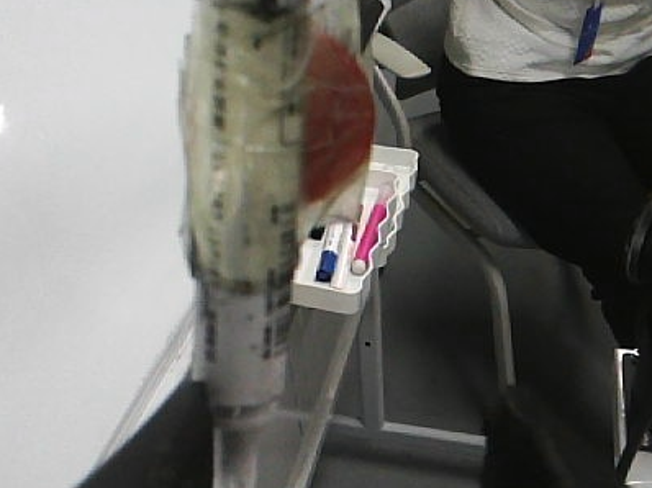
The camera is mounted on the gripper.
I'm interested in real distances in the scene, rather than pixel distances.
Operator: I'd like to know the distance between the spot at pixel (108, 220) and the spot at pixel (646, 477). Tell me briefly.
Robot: approx 354 mm
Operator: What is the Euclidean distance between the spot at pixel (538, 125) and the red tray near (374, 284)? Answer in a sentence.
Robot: I can't answer that: there isn't a red tray in the photo.
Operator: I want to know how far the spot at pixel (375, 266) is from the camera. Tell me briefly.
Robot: Somewhere near 782 mm.
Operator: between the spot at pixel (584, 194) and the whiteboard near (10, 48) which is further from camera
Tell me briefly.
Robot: The spot at pixel (584, 194), I'd say.
